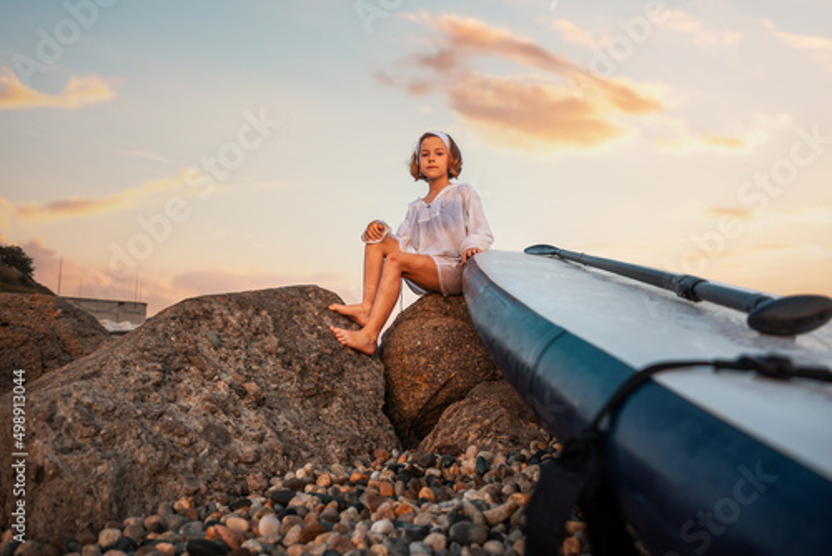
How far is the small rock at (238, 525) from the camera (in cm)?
260.9
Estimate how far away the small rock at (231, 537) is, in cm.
246.5
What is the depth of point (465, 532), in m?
2.22
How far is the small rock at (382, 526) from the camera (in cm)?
236.4
